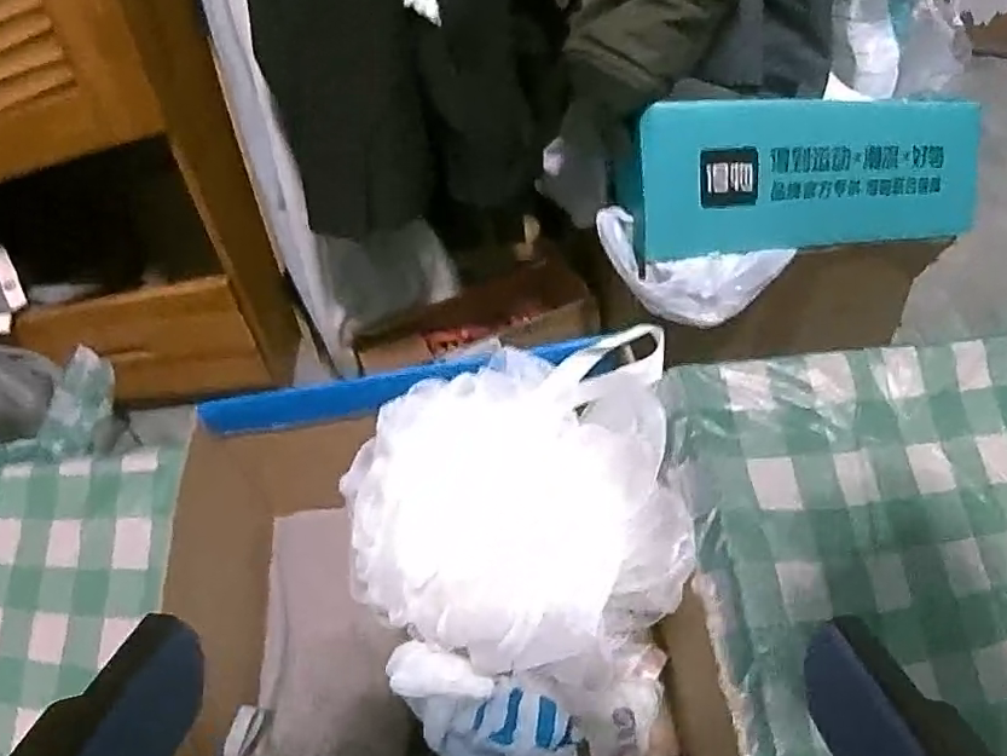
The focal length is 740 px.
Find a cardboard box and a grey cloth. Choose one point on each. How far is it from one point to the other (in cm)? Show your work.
Cardboard box: at (540, 304), depth ≈ 83.8 cm
Grey cloth: at (803, 24), depth ≈ 52.2 cm
Difference in the image plane ≈ 28.9 cm
Depth difference = 83.8 - 52.2 = 31.6 cm
Distance = √(difference in the image plane² + depth difference²) = √(28.9² + 31.6²) = 42.8 cm
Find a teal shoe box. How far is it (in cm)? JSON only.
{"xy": [716, 172], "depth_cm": 56.6}
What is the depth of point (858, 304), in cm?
70.1
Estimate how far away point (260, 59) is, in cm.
54.5
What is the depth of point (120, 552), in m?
0.44
